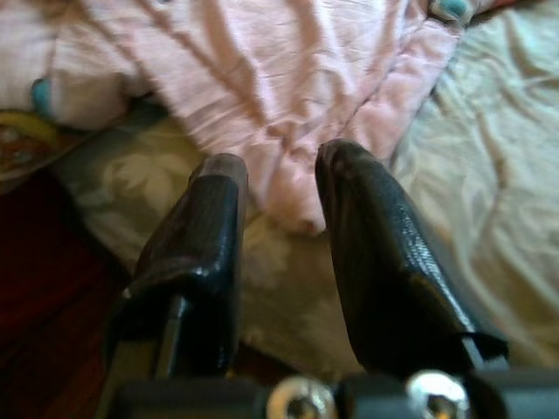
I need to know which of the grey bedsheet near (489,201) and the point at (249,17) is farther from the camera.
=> The point at (249,17)
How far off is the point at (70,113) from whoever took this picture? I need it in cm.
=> About 28.5 cm
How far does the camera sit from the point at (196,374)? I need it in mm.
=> About 75 mm
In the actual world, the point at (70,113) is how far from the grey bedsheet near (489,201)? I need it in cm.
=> About 33.4 cm
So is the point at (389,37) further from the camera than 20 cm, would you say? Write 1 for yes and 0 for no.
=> 1
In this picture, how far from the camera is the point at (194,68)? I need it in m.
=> About 0.299 m
